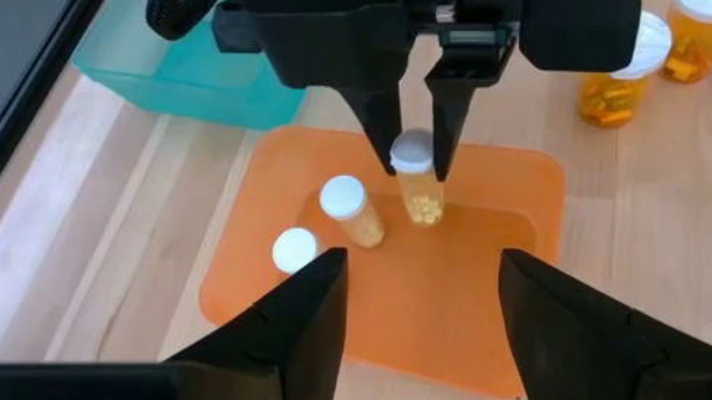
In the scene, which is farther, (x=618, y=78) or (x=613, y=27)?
(x=618, y=78)

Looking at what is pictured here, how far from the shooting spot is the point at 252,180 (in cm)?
30.9

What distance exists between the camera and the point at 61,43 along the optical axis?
51.0 centimetres

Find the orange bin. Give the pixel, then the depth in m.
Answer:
(522, 198), 0.303 m

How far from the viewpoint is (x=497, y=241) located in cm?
30.9

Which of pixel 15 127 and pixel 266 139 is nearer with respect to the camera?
pixel 266 139

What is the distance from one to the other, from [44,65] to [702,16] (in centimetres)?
57.1

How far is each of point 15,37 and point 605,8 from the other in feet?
8.348

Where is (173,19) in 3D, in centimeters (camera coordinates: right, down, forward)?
(-7.2, -7.1, 19.0)

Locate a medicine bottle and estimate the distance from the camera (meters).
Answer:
(419,191), 0.273 meters

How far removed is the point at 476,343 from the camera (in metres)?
0.287

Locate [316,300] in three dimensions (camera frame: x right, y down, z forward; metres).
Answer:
(-0.006, 0.017, 0.079)

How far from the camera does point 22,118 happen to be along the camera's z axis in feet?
1.582

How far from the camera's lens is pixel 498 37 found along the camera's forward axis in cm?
19.1

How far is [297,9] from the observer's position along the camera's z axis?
0.479 ft

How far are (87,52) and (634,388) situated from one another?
0.455 metres

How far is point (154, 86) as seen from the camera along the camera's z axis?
375 millimetres

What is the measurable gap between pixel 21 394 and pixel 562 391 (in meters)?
0.073

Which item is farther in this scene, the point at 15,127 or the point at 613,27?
the point at 15,127
